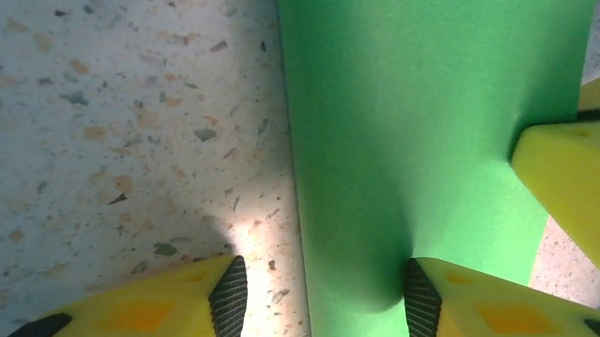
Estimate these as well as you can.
Where does the green sheet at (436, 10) sit laterally compared with the fingertips? Measure in m.
Answer: 0.022 to the right
how much further forward from fingertips to the green sheet
Measure in m.
Answer: 0.013
